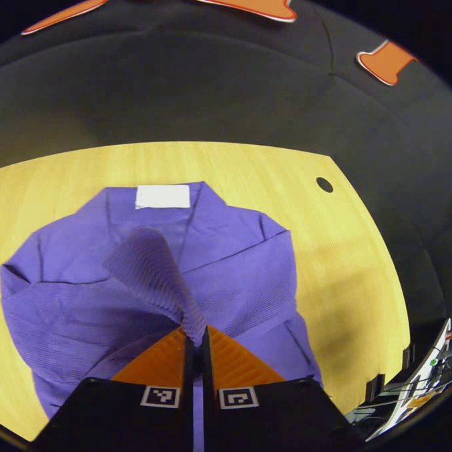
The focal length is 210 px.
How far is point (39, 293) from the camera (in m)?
0.24
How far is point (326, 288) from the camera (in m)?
0.33
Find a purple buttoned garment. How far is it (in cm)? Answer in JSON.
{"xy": [88, 312], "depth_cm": 23.6}
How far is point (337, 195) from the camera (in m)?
0.46
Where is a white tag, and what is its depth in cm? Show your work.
Position in the image: (157, 195)
Opposite edges: (136, 196), (189, 196)
Apparent size = 189 - 136 = 53 px
Real size ≈ 9.2 cm
Depth = focal length · real size / apparent size = 210 · 9.2 / 53 = 36.5 cm
